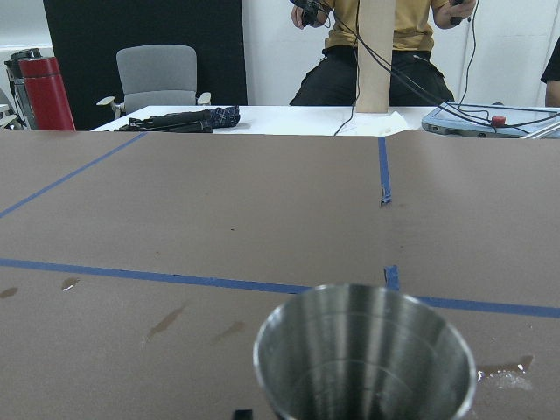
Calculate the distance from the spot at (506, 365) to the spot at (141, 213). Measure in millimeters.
350 mm

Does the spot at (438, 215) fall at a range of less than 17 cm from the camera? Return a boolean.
false

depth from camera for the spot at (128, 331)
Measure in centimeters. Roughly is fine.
27 cm

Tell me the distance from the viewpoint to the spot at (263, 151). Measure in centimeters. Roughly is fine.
60 cm

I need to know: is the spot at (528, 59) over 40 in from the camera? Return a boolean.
true

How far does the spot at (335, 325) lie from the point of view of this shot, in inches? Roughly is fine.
5 in

